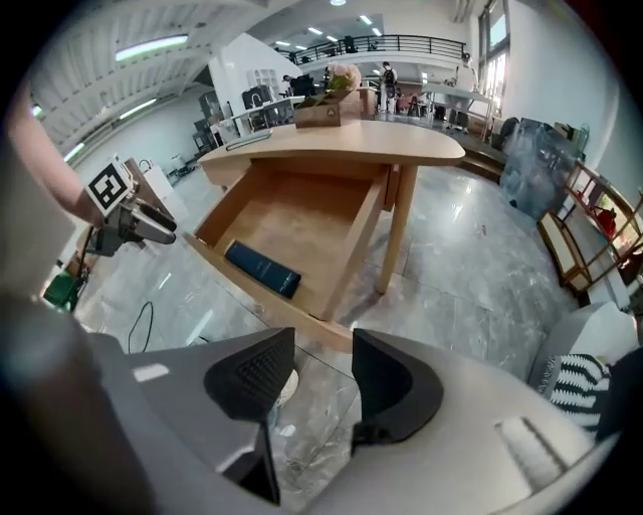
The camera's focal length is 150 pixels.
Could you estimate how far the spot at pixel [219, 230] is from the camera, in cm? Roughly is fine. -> 32 cm.
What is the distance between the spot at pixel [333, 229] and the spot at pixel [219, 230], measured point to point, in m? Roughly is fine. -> 0.28 m.
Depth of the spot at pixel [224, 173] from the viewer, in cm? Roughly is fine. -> 45 cm.
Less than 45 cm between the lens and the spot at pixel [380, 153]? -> Yes.
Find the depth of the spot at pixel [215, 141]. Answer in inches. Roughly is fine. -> 112 in.
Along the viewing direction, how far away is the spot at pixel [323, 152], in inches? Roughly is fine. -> 9 in.
